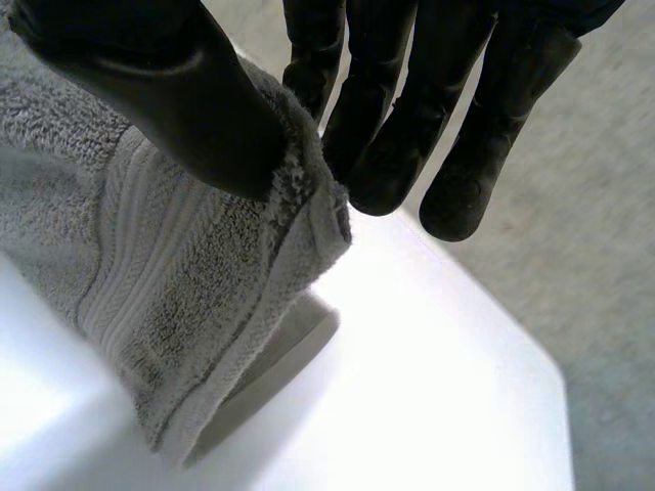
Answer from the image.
measured depth of the spot at <539, 117>: 60.5 cm
the spot at <644, 143> distance to camera: 55.2 cm
direct distance the spot at <652, 109>–the spot at <644, 143>: 4.4 cm
